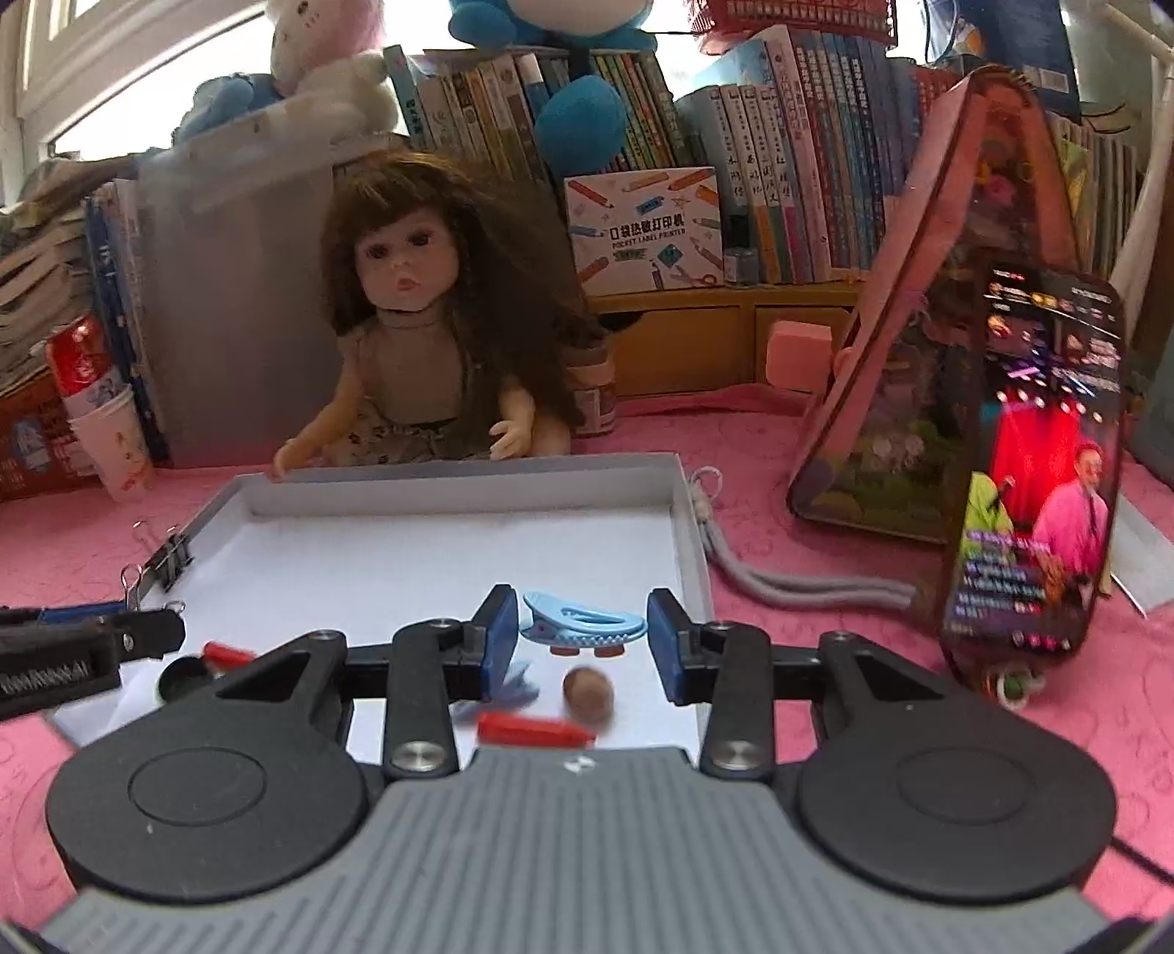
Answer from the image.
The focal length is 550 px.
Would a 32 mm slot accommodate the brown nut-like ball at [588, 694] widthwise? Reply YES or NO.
YES.
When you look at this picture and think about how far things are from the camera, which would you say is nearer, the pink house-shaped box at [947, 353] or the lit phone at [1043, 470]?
The nearer one is the lit phone.
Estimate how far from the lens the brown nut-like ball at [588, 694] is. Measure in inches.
It's roughly 7.7 in from the lens.
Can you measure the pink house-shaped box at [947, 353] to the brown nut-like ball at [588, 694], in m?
It comes to 0.227 m.
